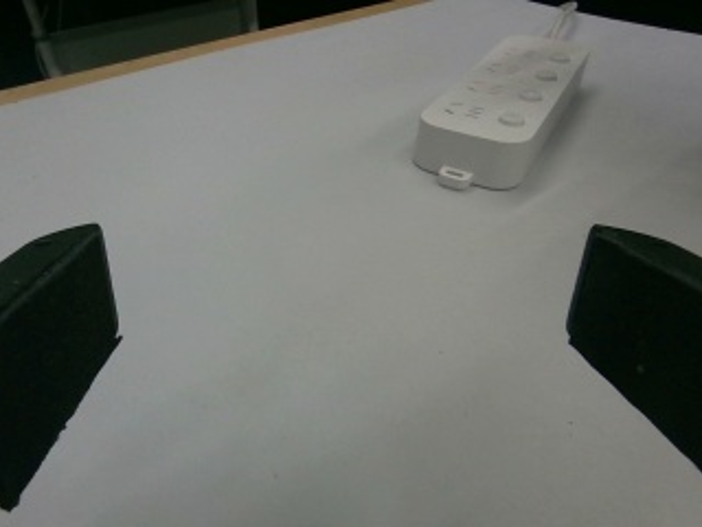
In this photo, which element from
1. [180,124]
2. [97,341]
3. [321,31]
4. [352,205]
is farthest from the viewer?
[321,31]

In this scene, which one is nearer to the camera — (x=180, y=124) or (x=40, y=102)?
(x=180, y=124)

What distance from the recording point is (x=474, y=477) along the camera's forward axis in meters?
0.16

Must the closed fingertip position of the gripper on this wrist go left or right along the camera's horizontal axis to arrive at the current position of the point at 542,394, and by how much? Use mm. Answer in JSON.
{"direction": "right", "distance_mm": 74}

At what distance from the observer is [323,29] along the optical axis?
1.868 feet

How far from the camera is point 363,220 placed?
273 millimetres

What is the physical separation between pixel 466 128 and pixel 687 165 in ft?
0.50

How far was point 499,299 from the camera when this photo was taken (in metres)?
0.23

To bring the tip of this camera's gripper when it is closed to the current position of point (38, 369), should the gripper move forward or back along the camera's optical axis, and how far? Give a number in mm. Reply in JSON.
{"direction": "back", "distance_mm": 47}

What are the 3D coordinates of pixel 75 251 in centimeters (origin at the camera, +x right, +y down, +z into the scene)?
(-4.5, -0.2, 7.5)

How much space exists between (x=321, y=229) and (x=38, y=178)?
202mm

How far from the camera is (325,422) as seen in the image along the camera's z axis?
176mm

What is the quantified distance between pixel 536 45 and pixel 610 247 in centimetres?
38.4

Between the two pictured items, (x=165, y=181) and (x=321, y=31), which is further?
(x=321, y=31)

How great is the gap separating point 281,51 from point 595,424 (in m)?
0.46

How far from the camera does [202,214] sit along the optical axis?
0.28 metres

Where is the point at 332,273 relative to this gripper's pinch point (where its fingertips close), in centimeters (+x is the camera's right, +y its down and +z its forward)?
(-0.9, 0.3, 12.7)

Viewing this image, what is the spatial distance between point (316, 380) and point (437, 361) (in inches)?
1.98

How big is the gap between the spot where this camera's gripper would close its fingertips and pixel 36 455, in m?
0.07

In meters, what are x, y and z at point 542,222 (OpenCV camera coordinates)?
(0.106, -0.022, 0.274)

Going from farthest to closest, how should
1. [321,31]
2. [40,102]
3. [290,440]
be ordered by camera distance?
[321,31] > [40,102] > [290,440]

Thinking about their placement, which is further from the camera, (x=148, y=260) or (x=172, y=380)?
(x=148, y=260)

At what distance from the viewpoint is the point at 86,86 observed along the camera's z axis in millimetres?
428

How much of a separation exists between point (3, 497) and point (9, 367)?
0.055ft

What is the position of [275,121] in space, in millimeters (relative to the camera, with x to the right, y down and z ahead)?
(-60, -111, 372)

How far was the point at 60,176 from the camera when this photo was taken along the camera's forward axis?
0.30m

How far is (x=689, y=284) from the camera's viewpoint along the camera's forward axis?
7.4 centimetres
